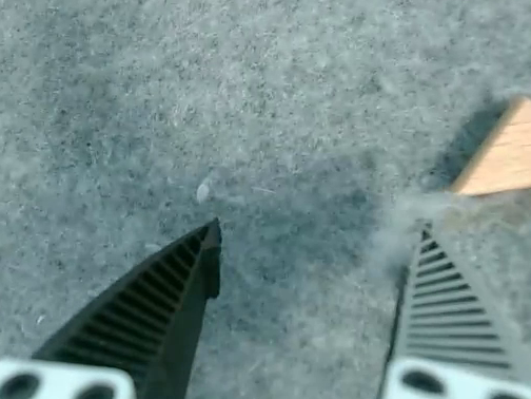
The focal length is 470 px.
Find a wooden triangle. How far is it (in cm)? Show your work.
Location: (525, 153)
Edges: (505, 113), (515, 188)
Size in the image = √((515 - 505)² + (188 - 113)²) = 76 px
Real size ≈ 2.0 cm
Depth = focal length × real size / size in the image = 470 × 2.0 / 76 = 12.4 cm
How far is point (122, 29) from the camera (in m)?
0.172
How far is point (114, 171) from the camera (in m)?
0.162
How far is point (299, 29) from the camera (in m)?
0.154
